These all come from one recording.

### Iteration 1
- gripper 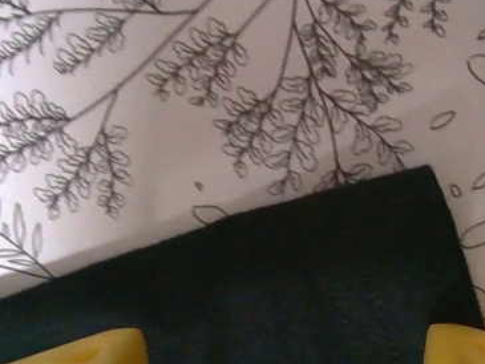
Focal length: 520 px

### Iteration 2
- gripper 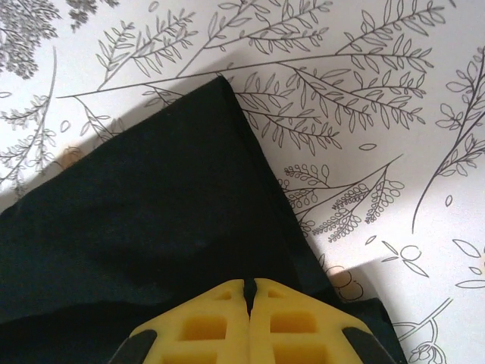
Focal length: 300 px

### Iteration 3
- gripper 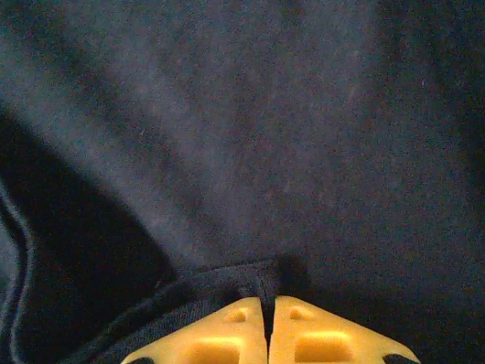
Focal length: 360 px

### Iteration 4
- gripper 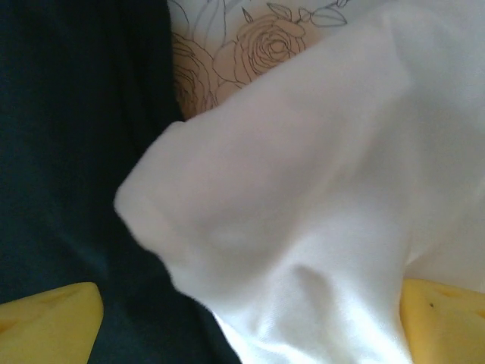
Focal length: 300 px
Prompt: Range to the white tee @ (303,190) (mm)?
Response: Along the camera's viewing axis, the white tee @ (303,190) is 96 mm out.

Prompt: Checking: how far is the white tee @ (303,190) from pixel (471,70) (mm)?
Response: Taking depth into account, the white tee @ (303,190) and pixel (471,70) are 67 mm apart.

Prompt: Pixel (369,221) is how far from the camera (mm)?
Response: The distance between the lens and pixel (369,221) is 93 mm.

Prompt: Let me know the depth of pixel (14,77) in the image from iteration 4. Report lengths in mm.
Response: The distance between the lens and pixel (14,77) in the image from iteration 4 is 111 mm.

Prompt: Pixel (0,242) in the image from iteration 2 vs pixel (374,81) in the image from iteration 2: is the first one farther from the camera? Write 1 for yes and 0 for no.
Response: 1

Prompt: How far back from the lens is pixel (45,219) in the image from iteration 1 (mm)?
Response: From where the picture was taken, pixel (45,219) in the image from iteration 1 is about 109 mm away.

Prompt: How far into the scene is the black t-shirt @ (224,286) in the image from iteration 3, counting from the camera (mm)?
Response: Measured from the camera, the black t-shirt @ (224,286) in the image from iteration 3 is 98 mm away.

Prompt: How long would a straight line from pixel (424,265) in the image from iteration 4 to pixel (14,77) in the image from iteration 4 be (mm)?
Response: As the crow flies, pixel (424,265) in the image from iteration 4 to pixel (14,77) in the image from iteration 4 is 165 mm.

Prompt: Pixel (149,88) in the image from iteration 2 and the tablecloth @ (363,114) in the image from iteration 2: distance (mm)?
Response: distance from pixel (149,88) in the image from iteration 2 to the tablecloth @ (363,114) in the image from iteration 2 is roughly 87 mm

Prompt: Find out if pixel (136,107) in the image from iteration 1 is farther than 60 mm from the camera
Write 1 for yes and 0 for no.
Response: 1

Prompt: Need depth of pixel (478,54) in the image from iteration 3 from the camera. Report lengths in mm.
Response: The depth of pixel (478,54) in the image from iteration 3 is 99 mm.

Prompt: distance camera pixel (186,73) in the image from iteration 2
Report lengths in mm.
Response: The camera sees pixel (186,73) in the image from iteration 2 at a depth of 119 mm.

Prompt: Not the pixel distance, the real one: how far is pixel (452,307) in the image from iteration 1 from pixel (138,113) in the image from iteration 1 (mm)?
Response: The real-world distance between pixel (452,307) in the image from iteration 1 and pixel (138,113) in the image from iteration 1 is approximately 67 mm.

